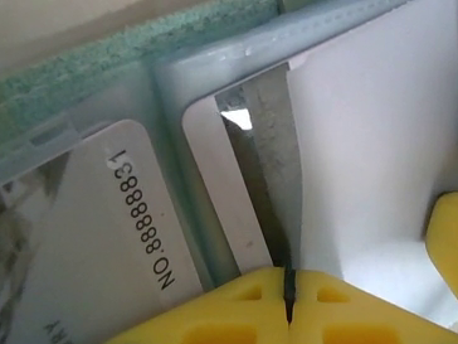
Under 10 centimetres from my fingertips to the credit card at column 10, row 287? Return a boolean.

True

